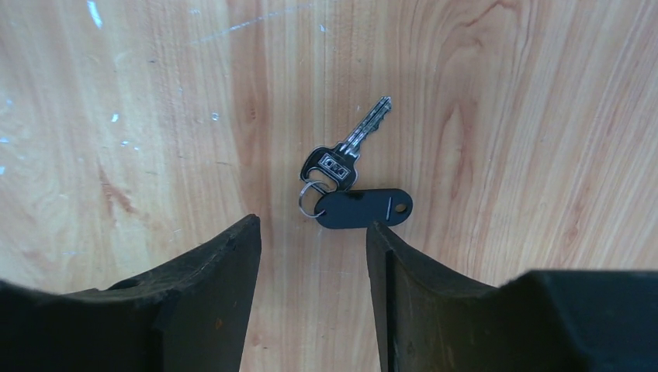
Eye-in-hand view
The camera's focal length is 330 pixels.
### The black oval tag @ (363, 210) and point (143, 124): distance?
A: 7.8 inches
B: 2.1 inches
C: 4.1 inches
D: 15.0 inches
C

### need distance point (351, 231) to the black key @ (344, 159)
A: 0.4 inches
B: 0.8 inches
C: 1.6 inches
C

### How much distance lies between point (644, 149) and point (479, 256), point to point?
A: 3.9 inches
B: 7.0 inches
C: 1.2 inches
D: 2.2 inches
A

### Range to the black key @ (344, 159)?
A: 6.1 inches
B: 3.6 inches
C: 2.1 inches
A

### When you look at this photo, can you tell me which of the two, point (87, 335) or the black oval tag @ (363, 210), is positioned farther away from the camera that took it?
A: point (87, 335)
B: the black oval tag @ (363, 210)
B

